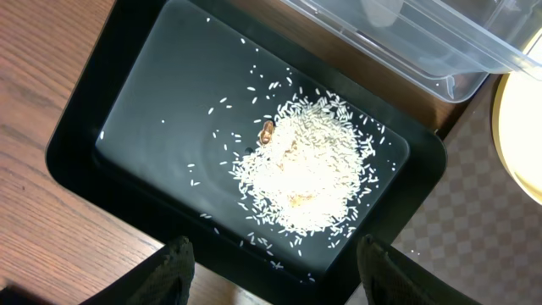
How far in the gripper's pointing direction does the black tray @ column 127, row 183 lie beyond the fingertips?
Answer:
~14.5 cm.
how much left or right till im lined up with the black tray @ column 127, row 183
Answer:
13.5 cm left.
